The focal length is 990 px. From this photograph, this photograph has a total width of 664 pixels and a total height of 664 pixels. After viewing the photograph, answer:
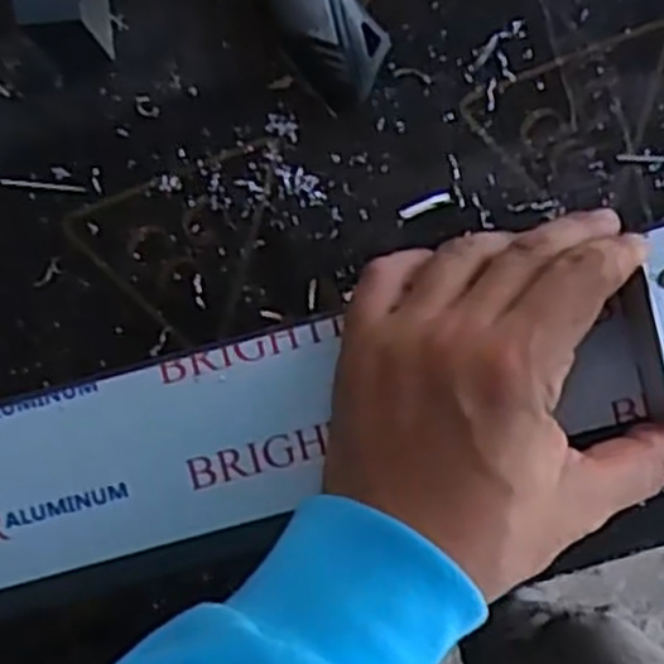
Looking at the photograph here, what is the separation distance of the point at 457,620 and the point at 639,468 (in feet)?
0.268

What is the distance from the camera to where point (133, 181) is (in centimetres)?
39.8

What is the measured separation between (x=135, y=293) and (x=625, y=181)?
207 millimetres

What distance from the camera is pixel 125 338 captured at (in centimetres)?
40.1

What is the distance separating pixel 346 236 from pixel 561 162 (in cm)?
9.3

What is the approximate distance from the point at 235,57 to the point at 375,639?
9.22 inches

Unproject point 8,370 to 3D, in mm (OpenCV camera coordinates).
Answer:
(-131, 16, 396)

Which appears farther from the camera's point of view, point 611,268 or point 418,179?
point 418,179

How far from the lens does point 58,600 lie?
0.411 meters

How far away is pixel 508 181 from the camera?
416 mm

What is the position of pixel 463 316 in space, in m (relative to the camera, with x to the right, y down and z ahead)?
(0.041, -0.005, 0.315)

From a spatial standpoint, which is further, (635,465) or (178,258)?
(178,258)

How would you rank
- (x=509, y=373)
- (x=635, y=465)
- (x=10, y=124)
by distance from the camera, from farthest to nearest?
(x=10, y=124) → (x=635, y=465) → (x=509, y=373)

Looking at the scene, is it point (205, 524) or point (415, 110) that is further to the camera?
point (415, 110)

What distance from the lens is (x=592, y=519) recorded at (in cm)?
32.1

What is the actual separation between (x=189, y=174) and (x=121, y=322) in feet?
0.216

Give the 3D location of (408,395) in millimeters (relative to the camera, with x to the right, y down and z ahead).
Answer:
(24, 20, 312)

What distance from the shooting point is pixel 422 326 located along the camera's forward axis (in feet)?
1.046

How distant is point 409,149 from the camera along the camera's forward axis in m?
0.410

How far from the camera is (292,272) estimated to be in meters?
0.409

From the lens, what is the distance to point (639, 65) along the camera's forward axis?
1.375ft

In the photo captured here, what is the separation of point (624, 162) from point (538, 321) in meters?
0.147

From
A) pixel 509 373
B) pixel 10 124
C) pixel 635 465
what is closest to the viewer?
pixel 509 373
